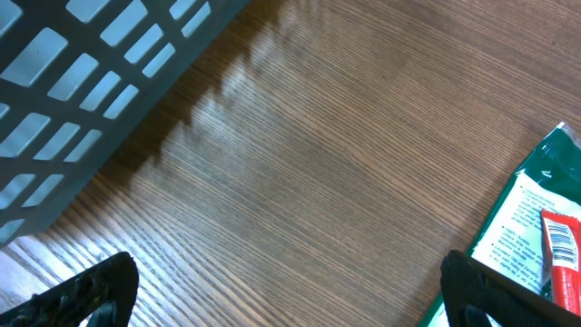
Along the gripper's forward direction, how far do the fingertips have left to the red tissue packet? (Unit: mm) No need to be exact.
87
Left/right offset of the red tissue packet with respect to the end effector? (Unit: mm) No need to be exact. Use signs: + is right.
+184
